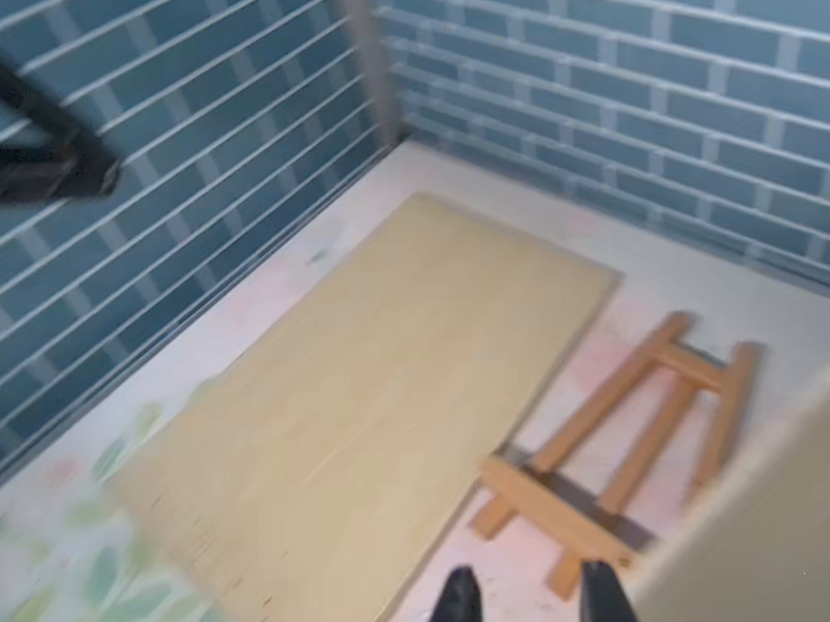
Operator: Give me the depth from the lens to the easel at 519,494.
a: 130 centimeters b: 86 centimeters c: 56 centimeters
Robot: c
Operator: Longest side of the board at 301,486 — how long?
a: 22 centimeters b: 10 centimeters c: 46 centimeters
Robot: c
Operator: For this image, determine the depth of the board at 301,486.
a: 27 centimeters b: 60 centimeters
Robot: b
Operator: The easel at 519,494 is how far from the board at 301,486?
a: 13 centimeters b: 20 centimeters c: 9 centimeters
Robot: b
